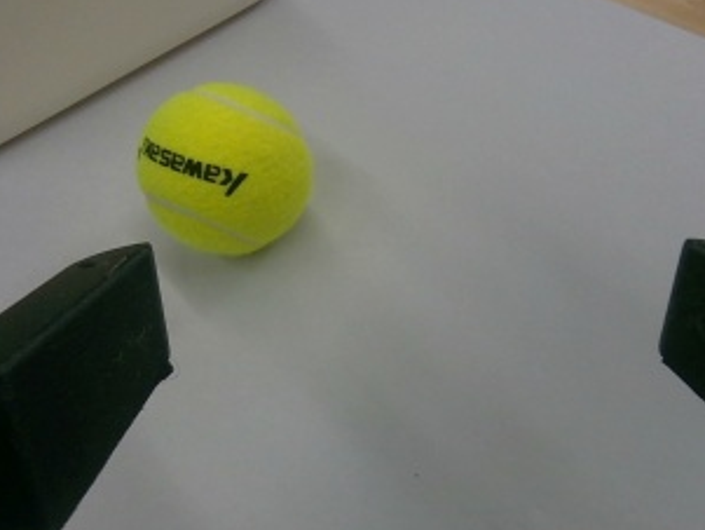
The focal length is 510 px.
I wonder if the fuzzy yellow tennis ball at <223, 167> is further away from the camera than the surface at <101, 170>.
no

